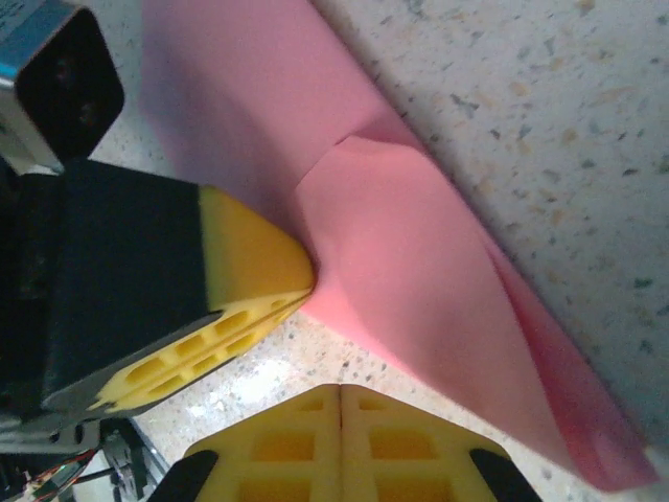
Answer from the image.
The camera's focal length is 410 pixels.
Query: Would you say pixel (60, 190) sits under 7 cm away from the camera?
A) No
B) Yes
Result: A) No
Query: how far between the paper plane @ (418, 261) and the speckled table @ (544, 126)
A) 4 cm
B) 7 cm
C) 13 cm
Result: A) 4 cm
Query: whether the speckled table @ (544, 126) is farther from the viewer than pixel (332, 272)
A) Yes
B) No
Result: B) No
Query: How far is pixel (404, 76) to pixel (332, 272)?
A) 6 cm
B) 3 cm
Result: A) 6 cm
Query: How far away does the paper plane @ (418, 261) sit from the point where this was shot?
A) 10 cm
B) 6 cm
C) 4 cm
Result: A) 10 cm
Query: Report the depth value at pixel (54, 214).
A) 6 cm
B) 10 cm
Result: B) 10 cm
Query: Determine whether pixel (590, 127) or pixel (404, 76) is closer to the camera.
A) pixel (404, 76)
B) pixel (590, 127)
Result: B) pixel (590, 127)
